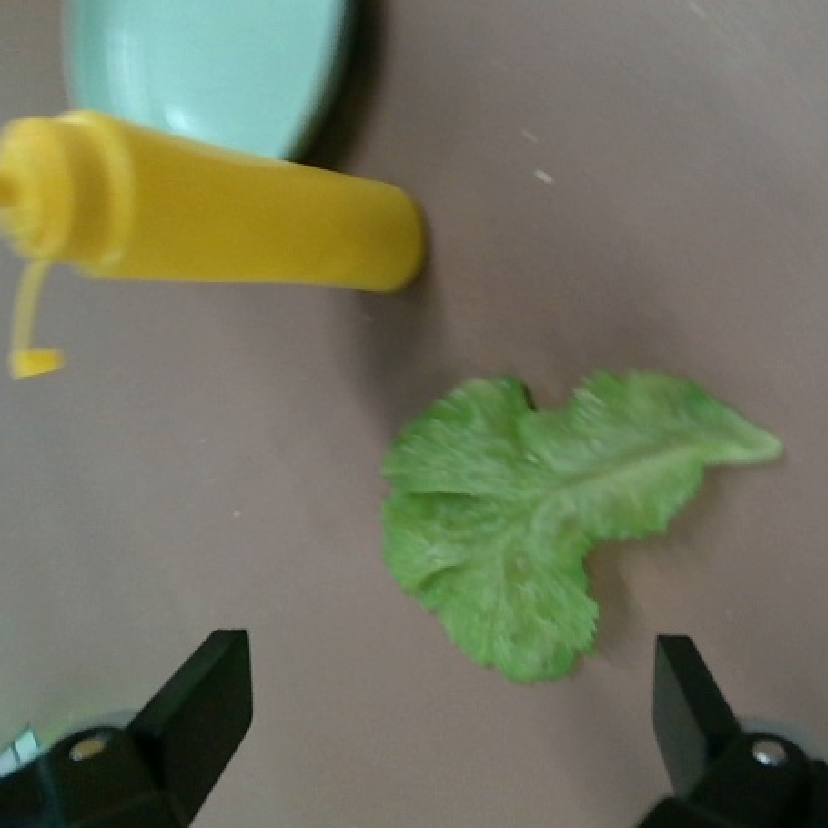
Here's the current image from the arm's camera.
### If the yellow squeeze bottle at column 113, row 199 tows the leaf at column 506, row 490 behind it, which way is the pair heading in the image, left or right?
left

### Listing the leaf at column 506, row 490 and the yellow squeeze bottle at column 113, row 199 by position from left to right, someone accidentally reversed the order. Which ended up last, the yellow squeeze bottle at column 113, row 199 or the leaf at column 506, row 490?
the yellow squeeze bottle

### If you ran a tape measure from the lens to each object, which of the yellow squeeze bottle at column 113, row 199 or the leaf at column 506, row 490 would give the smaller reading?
the yellow squeeze bottle

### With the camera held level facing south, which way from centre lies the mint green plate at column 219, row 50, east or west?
east

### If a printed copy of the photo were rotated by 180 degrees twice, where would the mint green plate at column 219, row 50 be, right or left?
left

